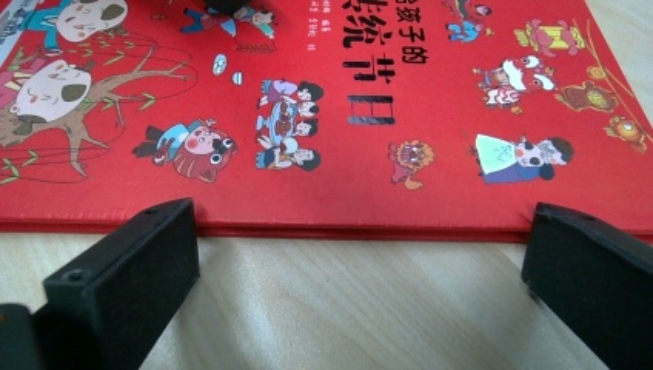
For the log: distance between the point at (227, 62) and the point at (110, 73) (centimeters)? Roughly 4.1 cm in a straight line.
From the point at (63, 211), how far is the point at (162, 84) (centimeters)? The distance is about 5.0 cm.
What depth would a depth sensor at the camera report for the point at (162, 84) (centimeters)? Roughly 11.3 cm.
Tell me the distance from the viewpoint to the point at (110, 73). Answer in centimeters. Close to 11.6 cm.
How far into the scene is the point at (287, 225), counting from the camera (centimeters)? Depth: 9.3 cm.
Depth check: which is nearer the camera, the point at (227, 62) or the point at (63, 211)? It looks like the point at (63, 211) is nearer.
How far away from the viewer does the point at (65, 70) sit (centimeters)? Its depth is about 11.7 cm.
